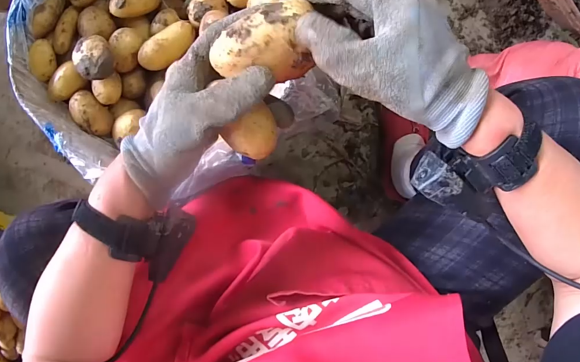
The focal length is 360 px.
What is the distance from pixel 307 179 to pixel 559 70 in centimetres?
53.2

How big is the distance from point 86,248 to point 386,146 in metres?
0.585

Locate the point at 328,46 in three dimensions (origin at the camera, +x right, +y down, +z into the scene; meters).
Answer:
(0.022, -0.082, 0.205)

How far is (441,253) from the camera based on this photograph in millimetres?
367

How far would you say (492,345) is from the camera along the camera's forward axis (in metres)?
0.378

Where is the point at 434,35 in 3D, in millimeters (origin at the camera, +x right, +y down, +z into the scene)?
(87, -92, 196)

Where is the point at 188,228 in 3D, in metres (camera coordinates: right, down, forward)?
(-0.093, 0.042, 0.316)

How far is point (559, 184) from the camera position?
208mm

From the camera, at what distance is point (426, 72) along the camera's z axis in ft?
0.648

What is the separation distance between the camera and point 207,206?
0.442m

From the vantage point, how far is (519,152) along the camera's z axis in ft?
0.671

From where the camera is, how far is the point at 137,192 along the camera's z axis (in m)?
0.262

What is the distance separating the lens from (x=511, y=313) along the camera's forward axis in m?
0.811

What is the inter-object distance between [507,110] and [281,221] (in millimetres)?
344

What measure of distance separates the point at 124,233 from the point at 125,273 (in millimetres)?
43

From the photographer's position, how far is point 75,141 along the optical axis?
438mm

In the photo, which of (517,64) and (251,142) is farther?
(517,64)

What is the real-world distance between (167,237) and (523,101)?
35.8cm

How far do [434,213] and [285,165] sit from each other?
14.78 inches
